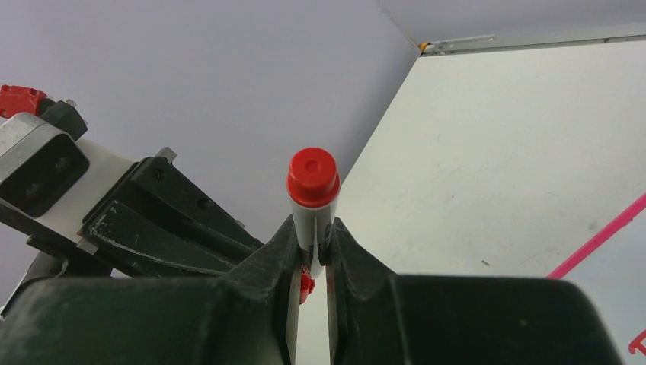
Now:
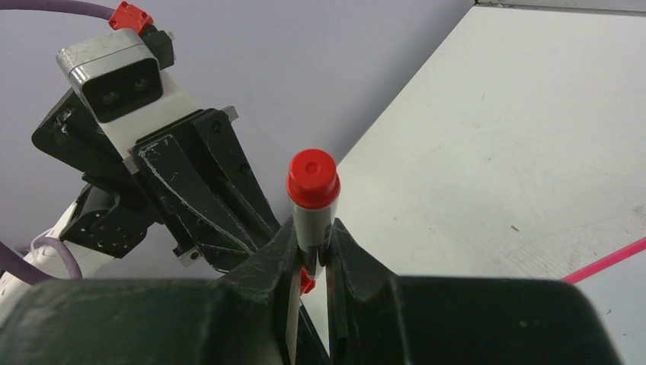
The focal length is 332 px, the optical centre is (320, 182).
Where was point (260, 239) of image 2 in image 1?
moved
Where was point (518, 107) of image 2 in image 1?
[470, 143]
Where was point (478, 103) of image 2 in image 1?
[435, 144]
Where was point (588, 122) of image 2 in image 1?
[533, 147]
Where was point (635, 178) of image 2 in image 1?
[583, 195]
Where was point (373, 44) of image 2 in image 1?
[333, 105]
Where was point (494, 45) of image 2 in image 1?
[442, 89]
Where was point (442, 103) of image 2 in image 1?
[404, 149]
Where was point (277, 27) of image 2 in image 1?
[239, 105]
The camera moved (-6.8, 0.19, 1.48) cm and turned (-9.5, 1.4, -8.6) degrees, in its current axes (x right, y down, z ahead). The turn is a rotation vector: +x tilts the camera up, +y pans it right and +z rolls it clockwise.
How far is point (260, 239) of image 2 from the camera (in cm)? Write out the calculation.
Same point in image 1: it moved, so can't triangulate
Estimated depth ≈ 20.3 cm
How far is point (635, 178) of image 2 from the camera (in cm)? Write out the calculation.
Same point in image 1: (583, 195)
Lens distortion: small
Without the rotation = (583, 195) rotated by (9.5, -1.4, 8.6) degrees = (569, 178)
Disparity in x = 569 - 635 = -66 px
Pixels from centre = 569 - 320 = 249 px
Depth = (focal length × move right - pixels from centre × move ahead) / disparity = (332 × (-6.8) - 249 × 1.48) / (-66) = (-2257.6 - 368.52) / (-66) = -2626.12 / (-66) = 39.8 cm
